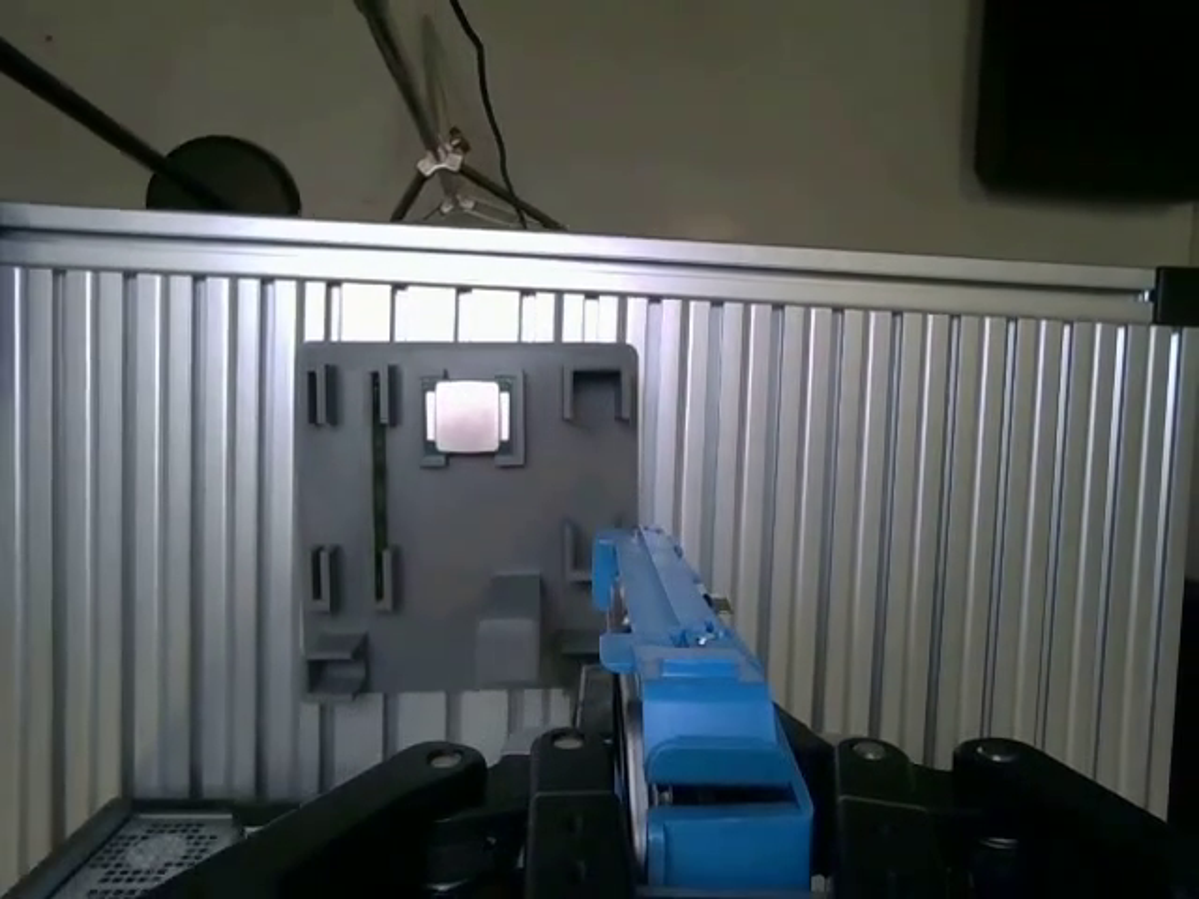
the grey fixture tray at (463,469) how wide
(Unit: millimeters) 202 mm, roughly.
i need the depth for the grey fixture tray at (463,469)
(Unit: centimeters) The camera is 45.3 cm from the grey fixture tray at (463,469).
